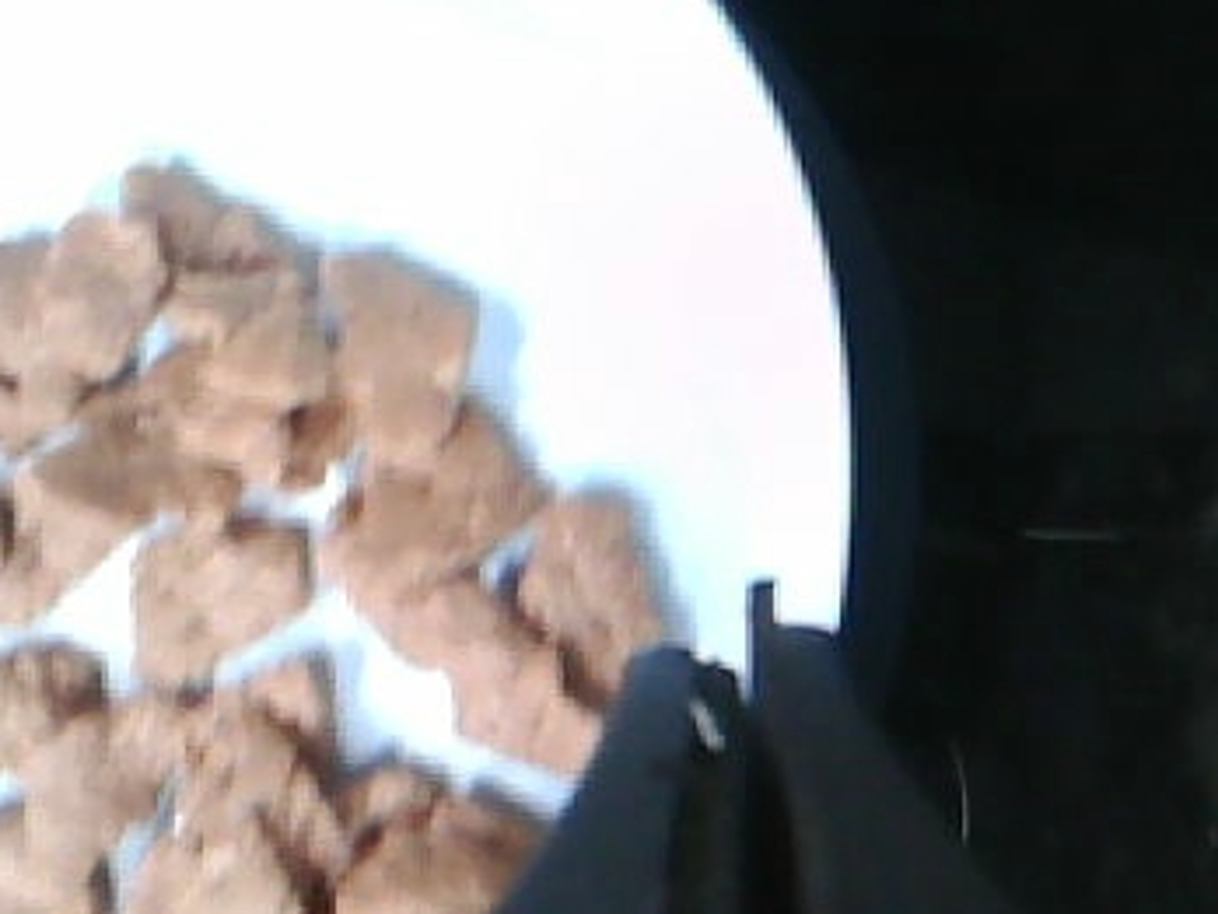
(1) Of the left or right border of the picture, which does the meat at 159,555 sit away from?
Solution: Right.
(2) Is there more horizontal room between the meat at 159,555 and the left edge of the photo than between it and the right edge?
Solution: No.
